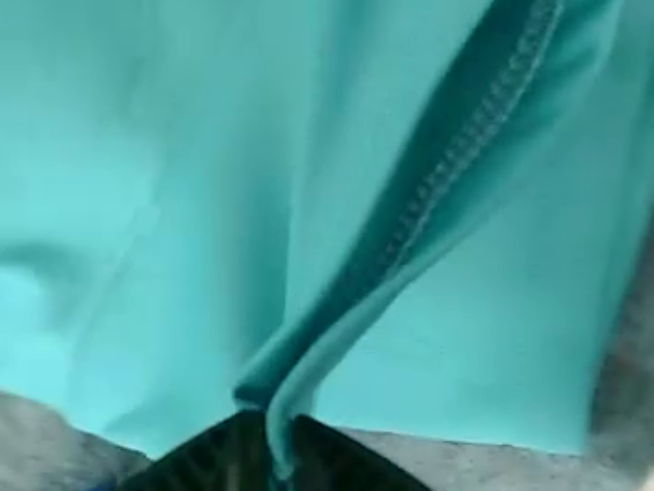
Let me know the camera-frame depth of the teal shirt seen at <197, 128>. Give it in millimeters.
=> About 181 mm
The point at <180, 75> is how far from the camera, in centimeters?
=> About 18.2 cm
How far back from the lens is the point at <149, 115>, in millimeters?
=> About 184 mm
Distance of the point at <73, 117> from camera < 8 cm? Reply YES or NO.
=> NO
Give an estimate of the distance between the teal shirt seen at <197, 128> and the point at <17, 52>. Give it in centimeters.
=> About 4.2 cm
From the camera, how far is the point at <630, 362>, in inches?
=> About 8.1 in
